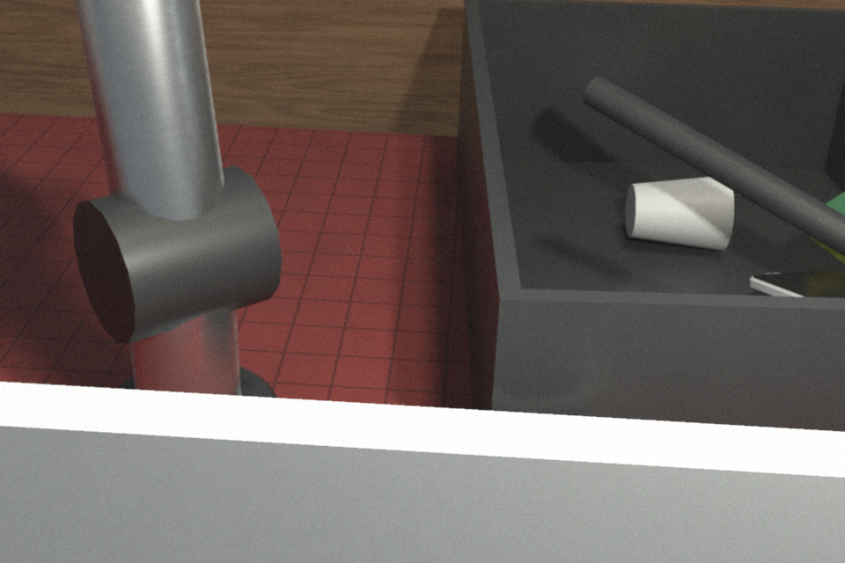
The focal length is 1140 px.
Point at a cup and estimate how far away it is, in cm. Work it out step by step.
Position in the image: (681, 212)
Edges: (627, 200), (733, 216)
Size in the image = √((733 − 627)² + (216 − 200)²) = 107 px
True size ≈ 9.2 cm
Distance from the camera = focal length × true size ÷ size in the image = 1140 × 9.2 ÷ 107 = 98.0 cm
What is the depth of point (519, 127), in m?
1.178
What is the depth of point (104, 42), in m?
0.611
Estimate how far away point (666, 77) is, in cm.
115.2
